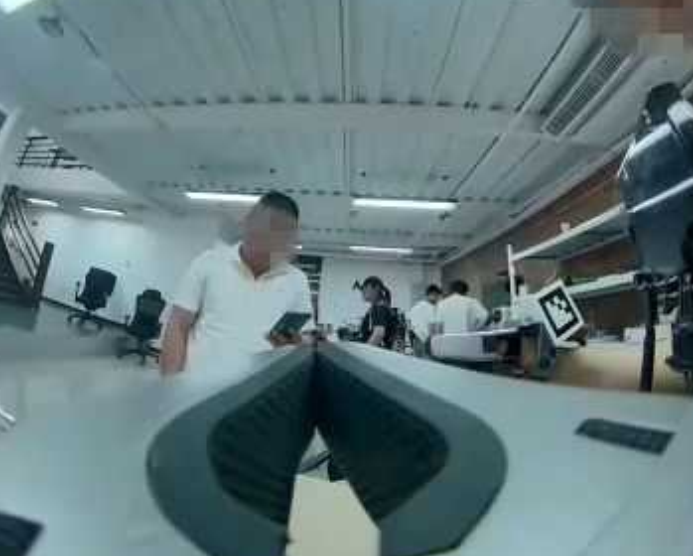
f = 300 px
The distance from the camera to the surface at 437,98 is 2.04 m.
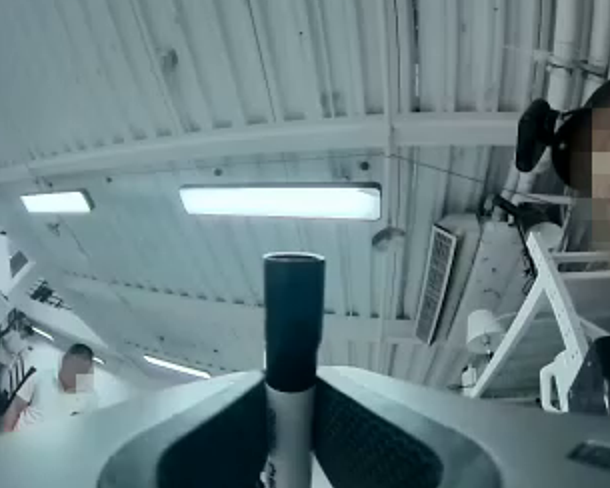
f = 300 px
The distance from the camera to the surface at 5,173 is 2.34 m.
